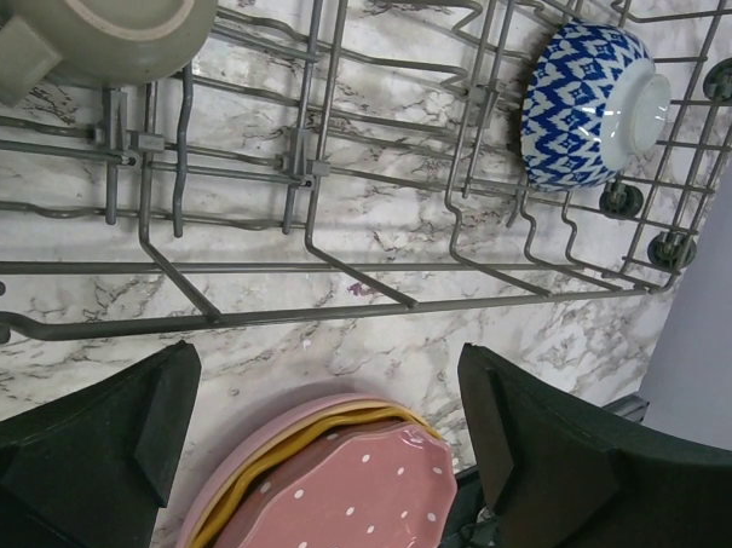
Q1. Would a person facing the camera need to reach to their right to get the mug?
A1. yes

Q2. Does the left side of the frame lie nearer to the blue patterned bowl seen at [595, 105] than the right side does?
A2. no

